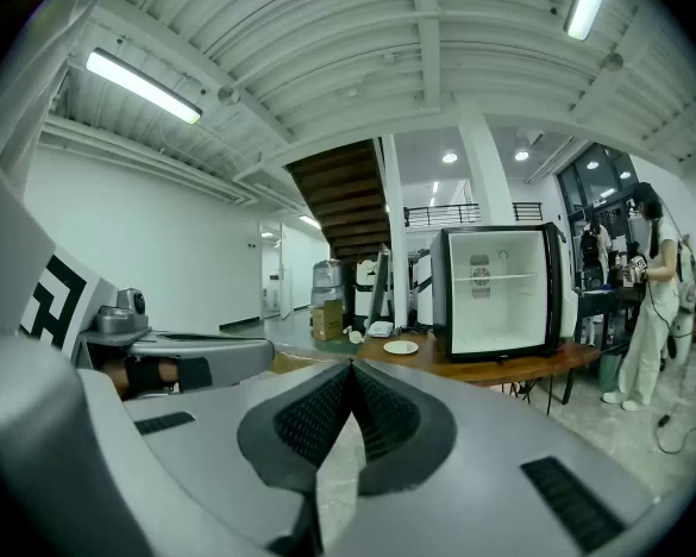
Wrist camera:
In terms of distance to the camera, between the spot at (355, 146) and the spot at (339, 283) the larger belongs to the spot at (339, 283).
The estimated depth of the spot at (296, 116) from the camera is 1.9m.
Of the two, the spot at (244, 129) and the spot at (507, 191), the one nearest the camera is the spot at (507, 191).
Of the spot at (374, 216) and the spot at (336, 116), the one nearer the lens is the spot at (336, 116).
